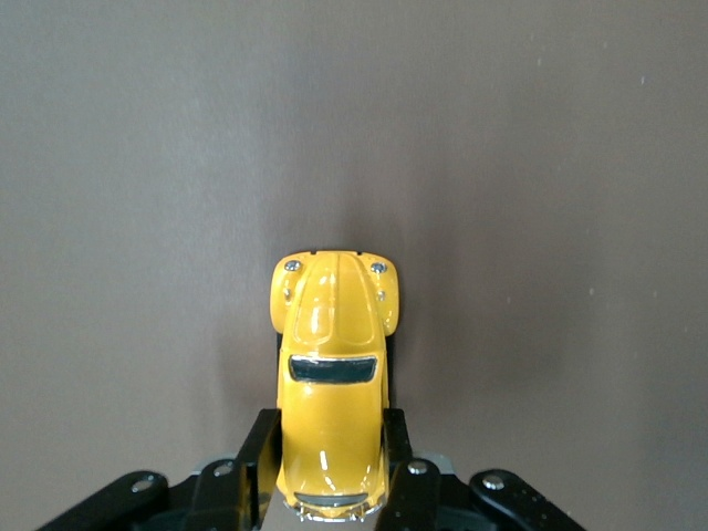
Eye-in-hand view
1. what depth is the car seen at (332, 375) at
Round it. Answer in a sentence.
The distance between the camera and the car seen at (332, 375) comes out to 0.14 m.
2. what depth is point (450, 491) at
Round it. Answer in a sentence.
The distance between the camera and point (450, 491) comes out to 0.11 m.
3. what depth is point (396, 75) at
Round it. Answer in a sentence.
The distance between the camera and point (396, 75) comes out to 0.16 m.
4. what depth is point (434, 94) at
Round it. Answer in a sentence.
The distance between the camera and point (434, 94) comes out to 0.17 m.
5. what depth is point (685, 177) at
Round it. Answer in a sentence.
The distance between the camera and point (685, 177) comes out to 0.17 m.
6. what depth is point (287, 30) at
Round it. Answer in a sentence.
The distance between the camera and point (287, 30) comes out to 0.16 m.
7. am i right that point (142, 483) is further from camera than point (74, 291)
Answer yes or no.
No
